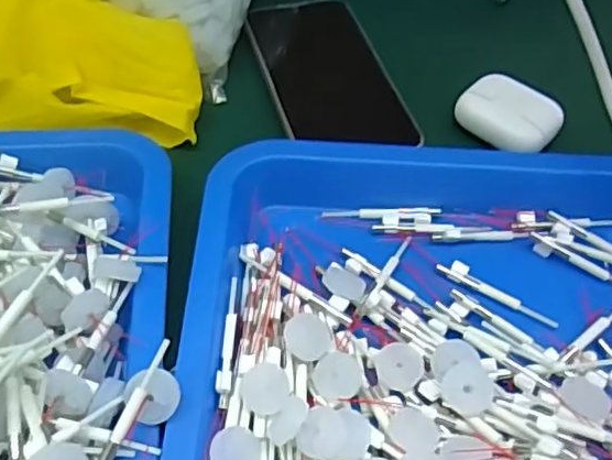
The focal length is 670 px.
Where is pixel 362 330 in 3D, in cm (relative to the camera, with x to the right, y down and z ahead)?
(2.7, 4.7, 31.6)

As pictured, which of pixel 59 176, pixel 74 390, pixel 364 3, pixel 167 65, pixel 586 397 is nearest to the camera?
pixel 74 390

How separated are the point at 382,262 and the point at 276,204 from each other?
0.216 feet

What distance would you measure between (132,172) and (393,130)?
152 millimetres

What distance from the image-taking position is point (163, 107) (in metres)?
0.388

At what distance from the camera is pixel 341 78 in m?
0.430

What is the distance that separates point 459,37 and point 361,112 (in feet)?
0.434

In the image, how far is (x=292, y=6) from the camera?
46.9 cm

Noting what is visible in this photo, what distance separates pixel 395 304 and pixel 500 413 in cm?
7.1

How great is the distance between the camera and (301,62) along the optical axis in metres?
0.437

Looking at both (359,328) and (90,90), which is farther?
(90,90)

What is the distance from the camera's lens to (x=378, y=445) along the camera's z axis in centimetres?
27.2

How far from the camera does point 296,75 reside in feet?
1.404

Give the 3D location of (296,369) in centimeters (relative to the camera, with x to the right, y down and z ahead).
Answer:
(-0.4, 6.2, 29.9)

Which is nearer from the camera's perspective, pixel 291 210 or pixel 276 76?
pixel 291 210

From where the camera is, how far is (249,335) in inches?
12.01

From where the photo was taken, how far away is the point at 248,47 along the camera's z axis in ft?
1.484

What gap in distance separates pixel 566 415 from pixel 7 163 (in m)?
0.296

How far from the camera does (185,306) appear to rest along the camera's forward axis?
0.299 meters

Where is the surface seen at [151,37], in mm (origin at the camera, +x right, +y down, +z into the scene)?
(-90, -112, 393)

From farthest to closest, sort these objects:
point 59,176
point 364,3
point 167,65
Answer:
1. point 364,3
2. point 167,65
3. point 59,176

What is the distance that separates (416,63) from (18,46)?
0.861ft

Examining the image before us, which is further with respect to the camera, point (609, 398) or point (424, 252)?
point (424, 252)
